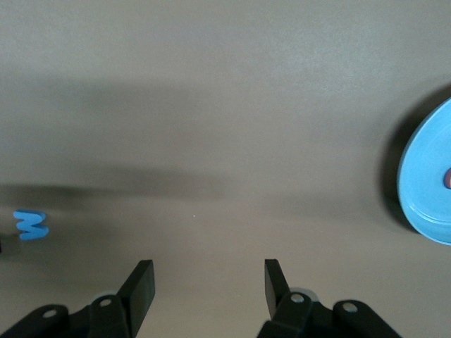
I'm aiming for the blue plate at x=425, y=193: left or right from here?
Right.
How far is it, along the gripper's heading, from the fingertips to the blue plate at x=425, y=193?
0.159 m.
